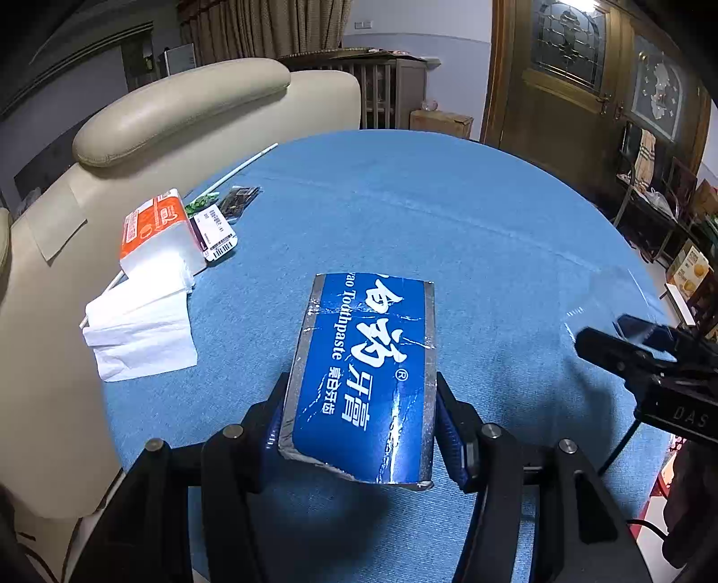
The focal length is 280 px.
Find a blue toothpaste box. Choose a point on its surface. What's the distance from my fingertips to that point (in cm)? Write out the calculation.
Where the fingertips would meet: pixel (357, 379), depth ≈ 13.1 cm
Blue toothpaste box: pixel (360, 402), depth ≈ 8.8 cm
Forward = object depth − fingertip depth = 8.8 − 13.1 = -4.3 cm
Right of the fingertips ≈ 0.1 cm
Down from the fingertips ≈ -0.4 cm
Total distance = √(forward² + right² + down²) = √((-4.3)² + 0.1² + (-0.4)²) = 4.3 cm
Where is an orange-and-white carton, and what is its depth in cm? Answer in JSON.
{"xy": [155, 229], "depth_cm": 21.6}
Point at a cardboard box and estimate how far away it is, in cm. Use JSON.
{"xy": [442, 122], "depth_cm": 168.8}
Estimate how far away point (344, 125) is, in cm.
75.9
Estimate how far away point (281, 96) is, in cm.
51.4
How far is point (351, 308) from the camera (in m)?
0.109
